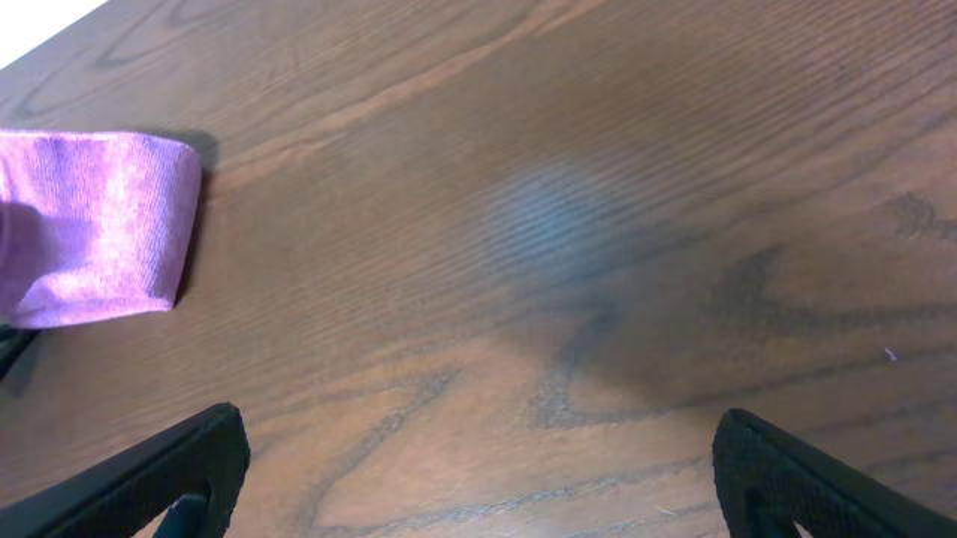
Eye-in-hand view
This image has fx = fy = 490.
Operator: how far left-right is the purple cloth located at (97, 187) relative to the hand
I need it in centimeters. A rough figure will do.
Robot: Left by 26cm
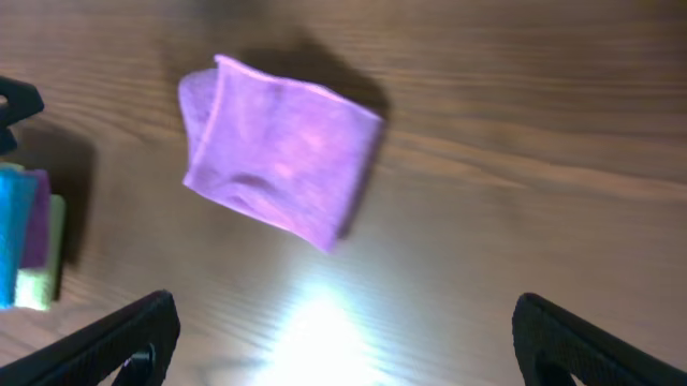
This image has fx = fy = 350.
Operator: how far left-right is the blue cloth located at (17, 183) relative to the hand
I need it in centimeters. A rough figure will do.
Robot: Left by 31cm
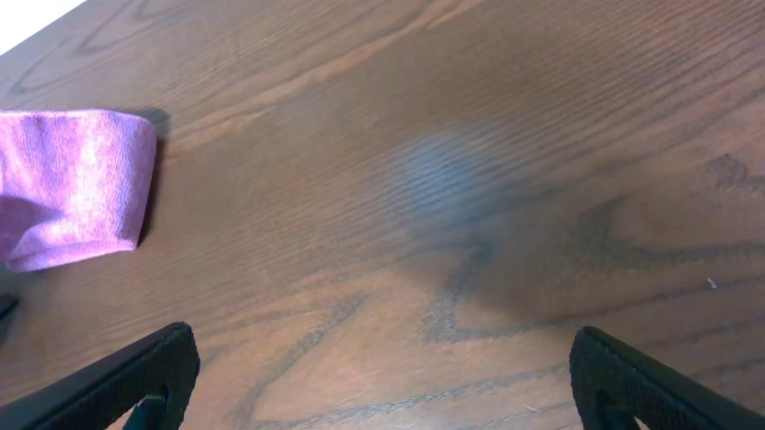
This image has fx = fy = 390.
Operator: how far left-right is the purple cloth located at (75, 154) relative to the hand
I need it in centimeters. A rough figure will do.
Robot: Left by 26cm
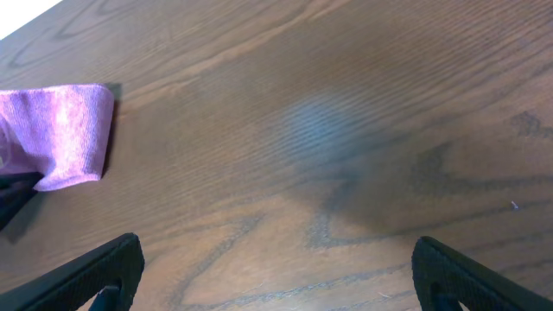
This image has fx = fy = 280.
Operator: how far left-right is the purple cloth located at (56, 117) relative to the hand
I need it in centimeters. A rough figure will do.
Robot: Left by 26cm
